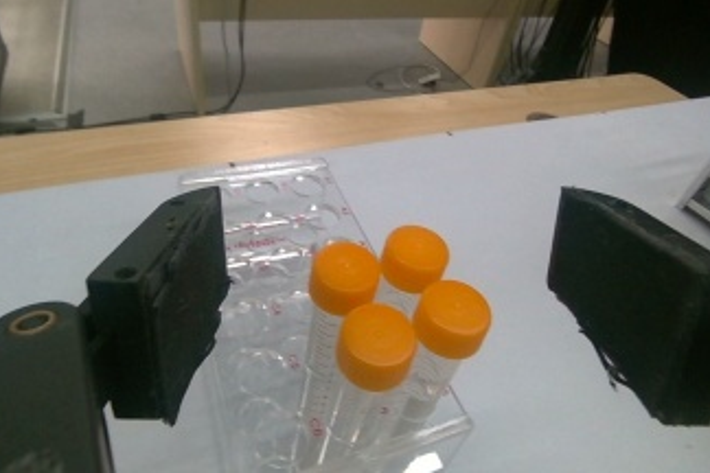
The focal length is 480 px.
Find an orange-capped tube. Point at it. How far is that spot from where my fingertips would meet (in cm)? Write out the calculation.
Where the fingertips would meet: at (381, 218), depth: about 11.2 cm
Orange-capped tube: at (415, 252), depth: about 14.9 cm
Ahead = object depth - fingertip depth = 14.9 - 11.2 = 3.7 cm
Right of the fingertips: about 1.4 cm
Down from the fingertips: about 1.1 cm
Straight-line distance = sqrt(ahead^2 + right^2 + down^2) = sqrt(3.7^2 + 1.4^2 + 1.1^2) = 4.1 cm
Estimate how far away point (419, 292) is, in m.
0.150
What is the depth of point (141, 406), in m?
0.069
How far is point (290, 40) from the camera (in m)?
2.210
